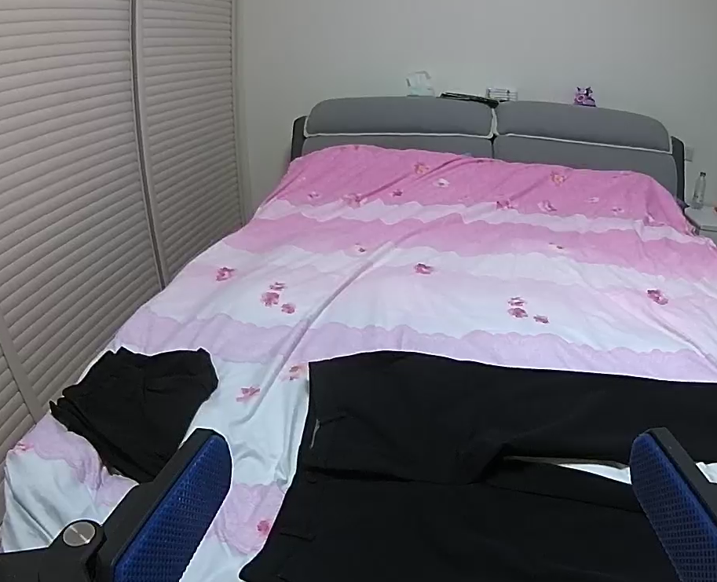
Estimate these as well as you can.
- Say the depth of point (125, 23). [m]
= 1.48
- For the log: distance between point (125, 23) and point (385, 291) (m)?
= 1.46
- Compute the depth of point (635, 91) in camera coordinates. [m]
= 2.00
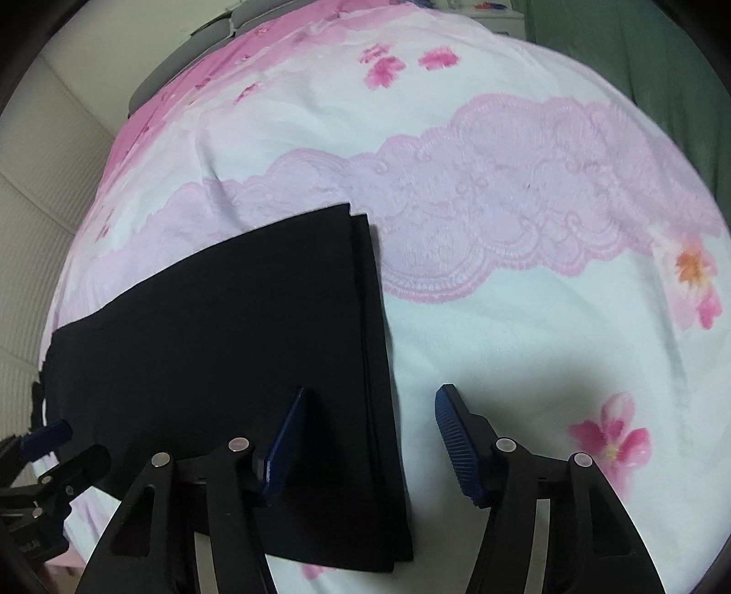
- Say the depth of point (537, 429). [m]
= 0.09
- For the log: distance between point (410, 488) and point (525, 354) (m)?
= 0.07
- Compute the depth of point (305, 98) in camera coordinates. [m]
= 0.21
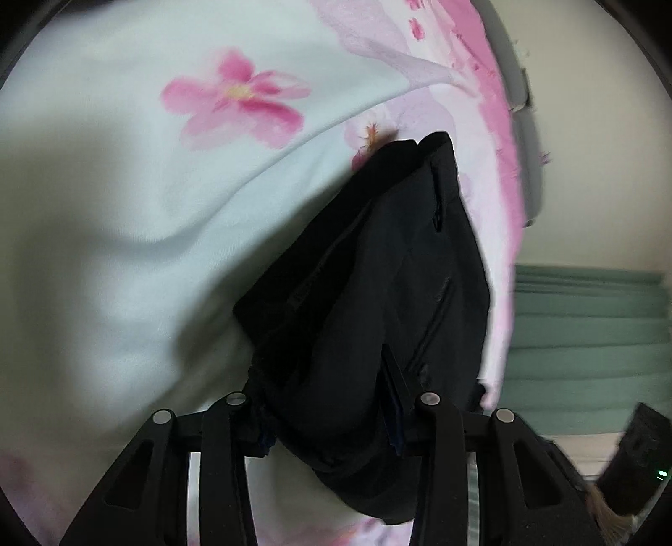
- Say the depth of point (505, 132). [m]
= 0.81
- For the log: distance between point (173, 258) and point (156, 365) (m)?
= 0.03
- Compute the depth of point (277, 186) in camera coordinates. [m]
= 0.09
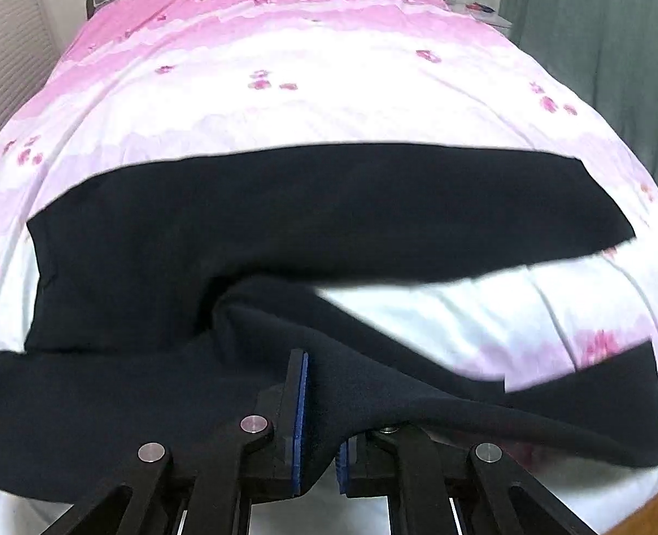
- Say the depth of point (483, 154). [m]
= 0.43
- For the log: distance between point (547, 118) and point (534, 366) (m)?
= 0.50
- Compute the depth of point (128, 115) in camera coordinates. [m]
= 0.50
